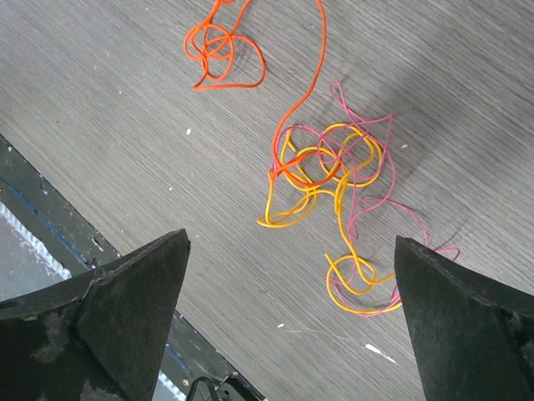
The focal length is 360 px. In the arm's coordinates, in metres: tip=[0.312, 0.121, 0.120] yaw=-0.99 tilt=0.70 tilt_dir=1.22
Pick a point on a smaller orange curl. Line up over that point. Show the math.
Smaller orange curl: pixel (219, 50)
Where the gripper would land: (364, 179)
Error right in the image: about -0.112 m
Error up in the image: about 0.082 m
Image right, in the arm's axes = (cos(yaw), sin(yaw)) = (cos(-0.99), sin(-0.99)) = (0.549, -0.836)
Image up, in the arm's axes = (-sin(yaw), cos(yaw)) = (0.836, 0.549)
Move = error right * image right + error up * image up = -0.112 * (0.549, -0.836) + 0.082 * (0.836, 0.549) = (0.007, 0.139) m
Target = tip + move = (0.312, 0.121) + (0.007, 0.139) = (0.319, 0.260) m
Length of the move = sqrt(0.007^2 + 0.139^2) = 0.139 m
Already lined up (within 0.02 m)? 0.139 >= 0.02, so no
